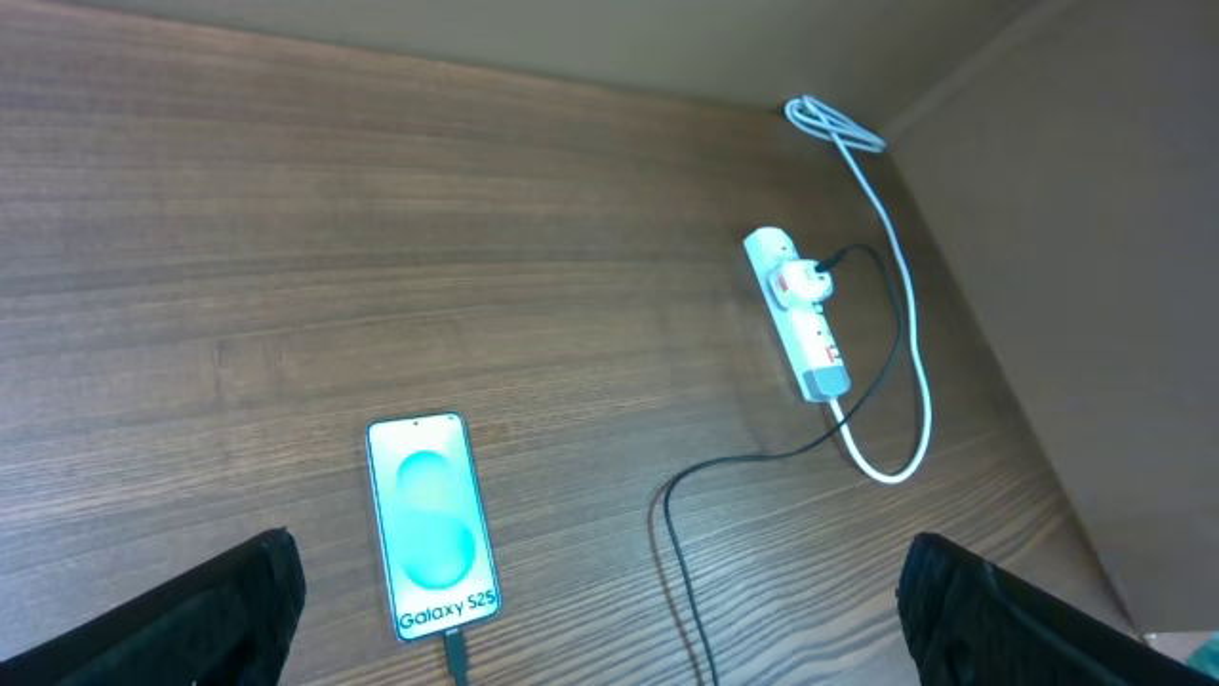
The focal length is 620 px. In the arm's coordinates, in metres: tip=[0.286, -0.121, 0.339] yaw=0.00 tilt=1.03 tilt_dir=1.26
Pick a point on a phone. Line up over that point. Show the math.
Phone: pixel (442, 582)
Where the gripper would land: (340, 642)
Error right in the picture ≈ 0.056 m
Error up in the picture ≈ 0.039 m
Picture right, in the arm's axes = (cos(yaw), sin(yaw)) = (cos(0.00), sin(0.00)) = (1.000, 0.000)
Picture up, in the arm's axes = (-sin(yaw), cos(yaw)) = (0.000, 1.000)
Move = error right × picture right + error up × picture up = 0.056 × (1.000, 0.000) + 0.039 × (0.000, 1.000) = (0.056, 0.039) m
Target = tip + move = (0.286, -0.121) + (0.056, 0.039) = (0.342, -0.082) m
Distance to move = √(0.056² + 0.039²) = 0.068 m
Lined up already (within 0.02 m)? 0.068 ≥ 0.02, so no
